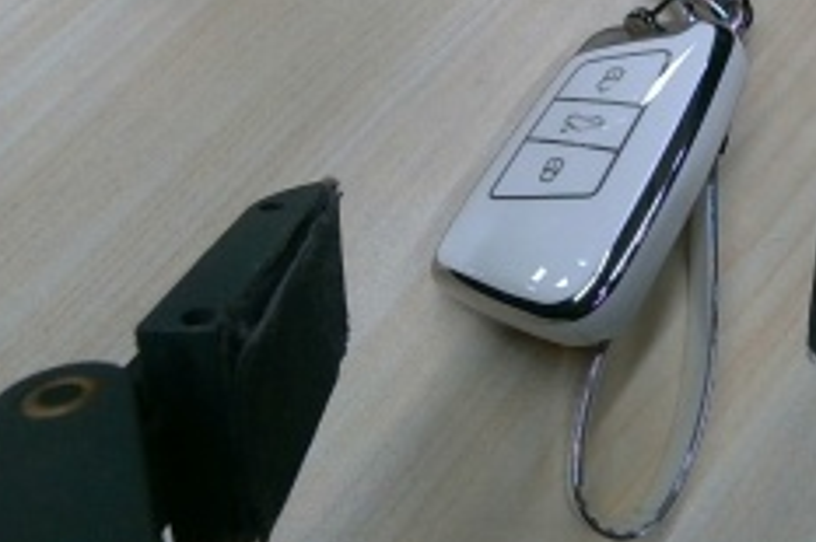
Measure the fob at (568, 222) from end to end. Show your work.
Physical size: about 6.3 cm
Endpoints: (512, 326), (673, 31)
Size in pixels = sqrt((673 - 512)^2 + (326 - 31)^2) = 336 px
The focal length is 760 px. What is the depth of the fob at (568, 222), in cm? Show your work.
Distance from the camera = focal length * physical size / size in pixels = 760 * 6.3 / 336 = 14.2 cm
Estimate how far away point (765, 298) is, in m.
0.151
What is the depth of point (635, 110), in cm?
13.9
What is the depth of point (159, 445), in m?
0.067
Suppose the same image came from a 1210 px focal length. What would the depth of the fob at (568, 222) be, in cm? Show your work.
Distance from the camera = focal length * physical size / size in pixels = 1210 * 6.3 / 336 = 22.7 cm
